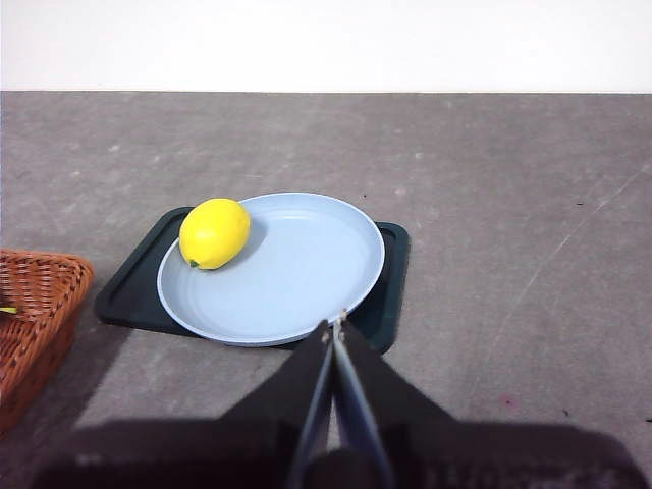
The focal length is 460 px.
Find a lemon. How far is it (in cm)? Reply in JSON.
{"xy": [214, 233], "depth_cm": 40.3}
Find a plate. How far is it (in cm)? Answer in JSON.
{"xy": [309, 264], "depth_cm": 42.7}
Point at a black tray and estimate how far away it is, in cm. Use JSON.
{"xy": [127, 301], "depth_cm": 41.4}
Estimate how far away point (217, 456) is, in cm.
5.2
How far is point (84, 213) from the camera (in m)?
0.534
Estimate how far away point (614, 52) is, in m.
0.643
